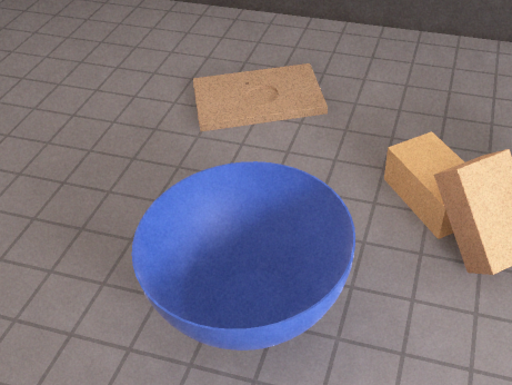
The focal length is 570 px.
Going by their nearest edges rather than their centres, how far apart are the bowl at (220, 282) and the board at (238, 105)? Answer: 17.2 cm.
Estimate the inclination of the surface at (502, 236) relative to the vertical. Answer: 46°.
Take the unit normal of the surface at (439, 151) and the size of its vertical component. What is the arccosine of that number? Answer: 0°.
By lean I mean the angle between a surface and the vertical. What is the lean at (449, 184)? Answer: 0°.
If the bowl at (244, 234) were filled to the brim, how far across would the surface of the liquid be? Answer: 15.6 cm.
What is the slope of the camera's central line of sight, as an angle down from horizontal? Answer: 44°.
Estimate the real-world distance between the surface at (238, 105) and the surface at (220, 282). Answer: 24.6 cm.
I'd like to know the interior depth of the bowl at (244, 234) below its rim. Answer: 8.2 cm.
